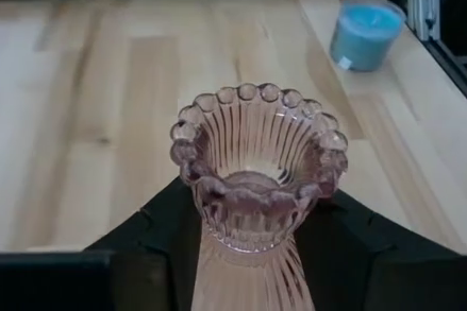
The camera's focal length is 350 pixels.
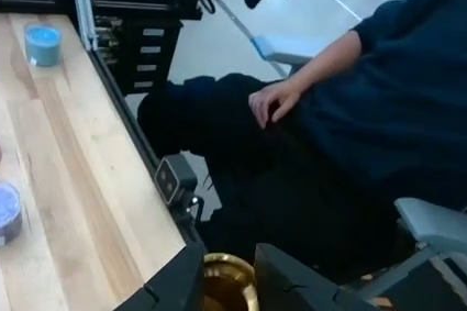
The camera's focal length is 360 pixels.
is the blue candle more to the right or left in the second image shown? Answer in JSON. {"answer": "left"}
